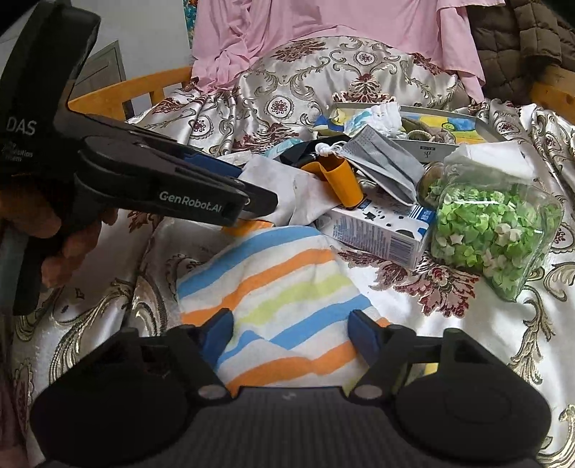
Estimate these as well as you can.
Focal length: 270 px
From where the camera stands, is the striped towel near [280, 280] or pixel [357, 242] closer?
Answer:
The closer one is the striped towel near [280, 280].
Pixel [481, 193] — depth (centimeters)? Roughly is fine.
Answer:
It's roughly 20 centimetres from the lens.
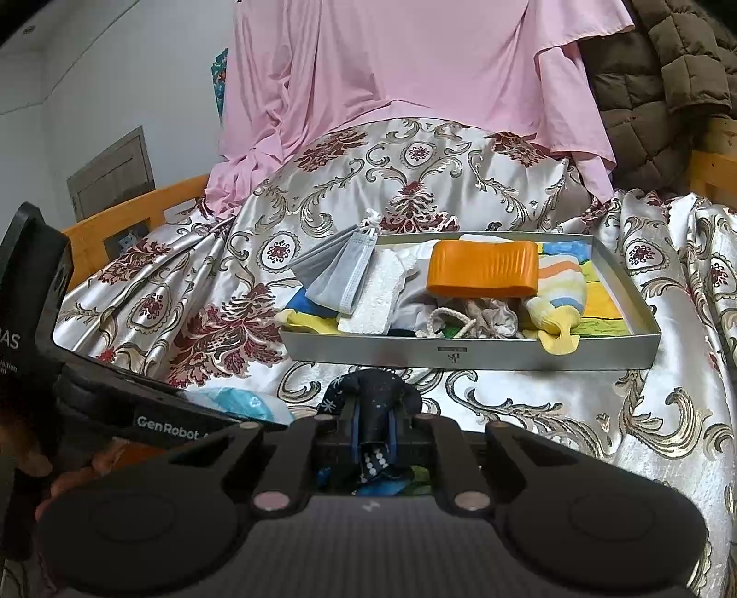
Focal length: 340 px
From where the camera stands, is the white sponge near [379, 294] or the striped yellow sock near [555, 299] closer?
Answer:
The closer one is the striped yellow sock.
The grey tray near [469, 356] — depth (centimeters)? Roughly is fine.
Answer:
It's roughly 26 centimetres from the lens.
